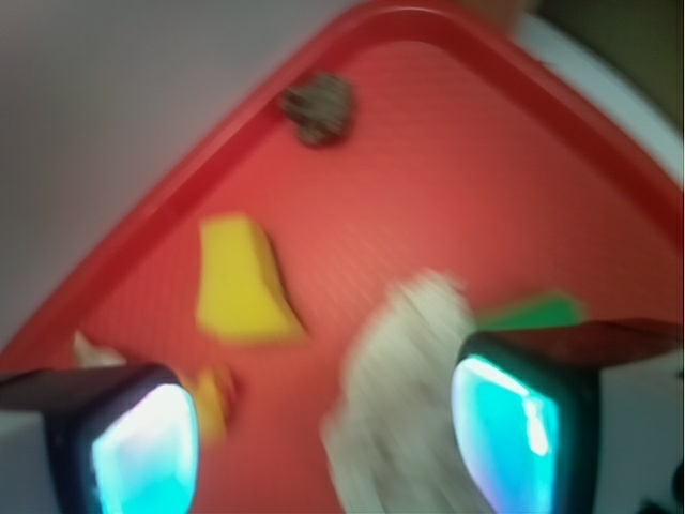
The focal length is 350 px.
Which sits closer to the camera, the point at (64,272) or the point at (530,311), in this frame?
Answer: the point at (530,311)
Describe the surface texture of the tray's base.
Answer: It has a fine, regular raised texture.
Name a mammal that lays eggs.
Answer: The platypus
Nearer to camera: the point at (401,387), or the point at (243,95)?
Answer: the point at (401,387)
What depth would a depth sensor at the camera report for the point at (364,253), in m?
Answer: 0.162 meters
how much farther is the point at (221,89) compared to the point at (554,266)
(in m)
Answer: 0.034 meters
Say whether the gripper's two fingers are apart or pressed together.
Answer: The gripper's two fingers are apart.
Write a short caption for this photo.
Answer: Robot gripper above assorted objects on a red tray
